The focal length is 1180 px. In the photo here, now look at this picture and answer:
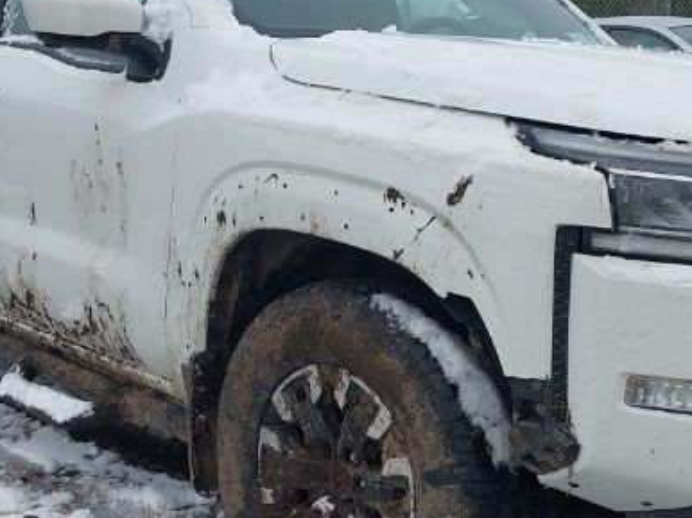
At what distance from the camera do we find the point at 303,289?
108 inches

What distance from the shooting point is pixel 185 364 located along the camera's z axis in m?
3.06

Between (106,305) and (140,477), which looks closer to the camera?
(106,305)

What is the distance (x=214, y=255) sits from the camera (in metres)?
2.88

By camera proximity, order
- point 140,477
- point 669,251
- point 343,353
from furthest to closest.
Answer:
1. point 140,477
2. point 343,353
3. point 669,251

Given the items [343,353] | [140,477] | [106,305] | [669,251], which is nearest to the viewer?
[669,251]

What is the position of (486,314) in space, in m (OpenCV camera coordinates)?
(0.27, 0.11, 2.27)

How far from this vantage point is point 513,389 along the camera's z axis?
2264 millimetres

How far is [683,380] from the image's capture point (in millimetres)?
2114

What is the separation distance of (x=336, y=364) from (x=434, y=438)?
0.33m

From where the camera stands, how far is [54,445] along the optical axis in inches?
170

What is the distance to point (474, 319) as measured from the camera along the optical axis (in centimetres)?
237

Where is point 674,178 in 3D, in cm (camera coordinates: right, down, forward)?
(60, -15, 212)

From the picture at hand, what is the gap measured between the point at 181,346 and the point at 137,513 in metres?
0.86

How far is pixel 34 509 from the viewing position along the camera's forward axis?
3.69 m

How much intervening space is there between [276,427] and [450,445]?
57cm

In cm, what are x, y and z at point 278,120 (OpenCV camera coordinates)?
(-15, -31, 272)

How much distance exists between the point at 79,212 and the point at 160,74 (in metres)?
0.51

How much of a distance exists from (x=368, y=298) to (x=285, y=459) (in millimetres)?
473

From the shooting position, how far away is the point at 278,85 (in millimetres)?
2788

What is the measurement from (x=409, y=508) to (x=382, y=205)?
66cm

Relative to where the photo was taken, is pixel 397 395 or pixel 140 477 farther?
pixel 140 477

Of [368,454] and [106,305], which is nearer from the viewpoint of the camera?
[368,454]
